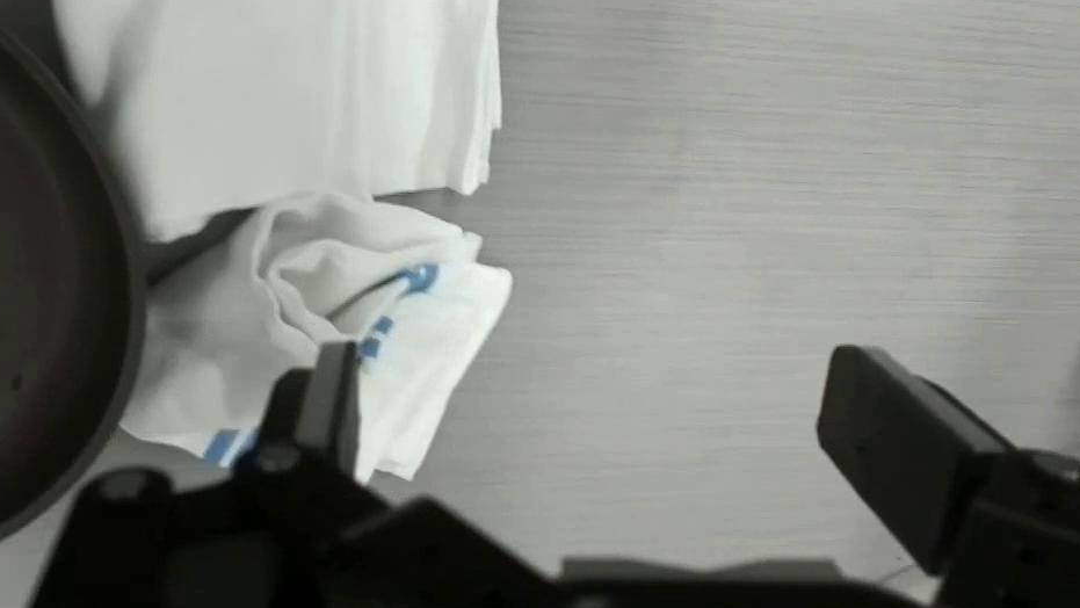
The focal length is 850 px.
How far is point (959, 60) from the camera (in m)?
0.446
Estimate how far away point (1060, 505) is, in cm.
11.0
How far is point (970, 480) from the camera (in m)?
0.124
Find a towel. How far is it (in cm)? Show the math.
Position in the image: (274, 0)
Edges: (65, 49), (497, 49)
Apparent span = 497 - 65 = 432 px
Actual span ≈ 18.4 cm
Depth = focal length * actual span / apparent span = 850 * 18.4 / 432 = 36.2 cm
